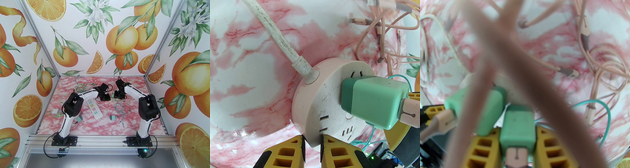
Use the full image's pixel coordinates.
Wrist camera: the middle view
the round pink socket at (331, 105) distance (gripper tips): 3.7 centimetres
